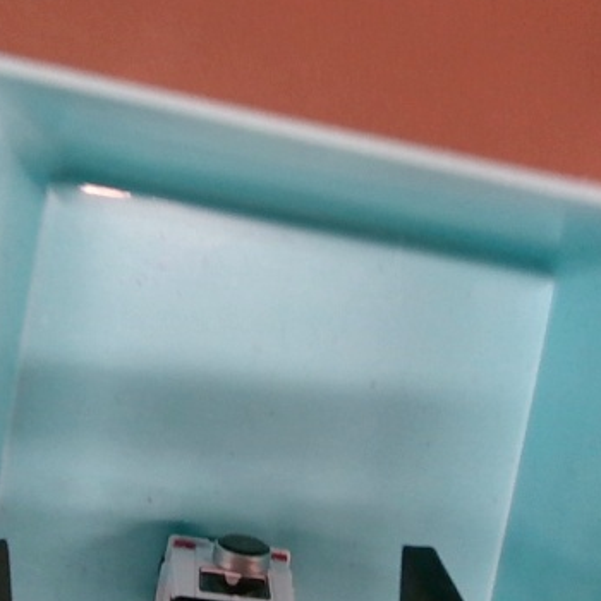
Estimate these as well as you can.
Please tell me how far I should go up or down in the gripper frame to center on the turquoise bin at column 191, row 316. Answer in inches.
1.9 up

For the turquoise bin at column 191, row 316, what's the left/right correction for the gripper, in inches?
0.6 to the left

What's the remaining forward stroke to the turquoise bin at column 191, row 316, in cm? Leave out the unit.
11.5

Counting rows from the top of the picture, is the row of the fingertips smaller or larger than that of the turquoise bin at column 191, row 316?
larger

